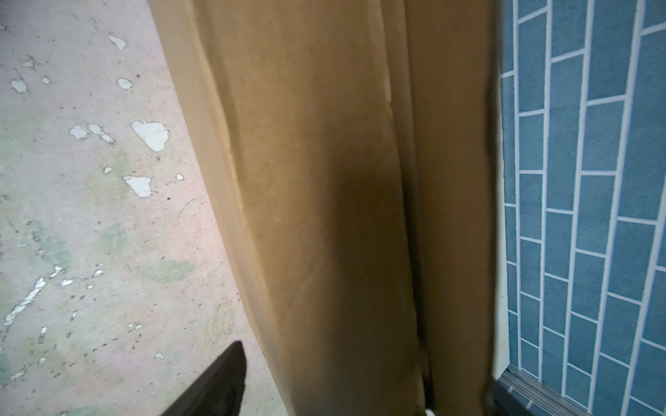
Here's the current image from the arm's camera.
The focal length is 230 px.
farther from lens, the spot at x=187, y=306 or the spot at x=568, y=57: The spot at x=568, y=57
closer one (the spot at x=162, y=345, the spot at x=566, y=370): The spot at x=162, y=345
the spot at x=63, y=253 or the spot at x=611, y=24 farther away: The spot at x=611, y=24
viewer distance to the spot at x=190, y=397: 7 centimeters
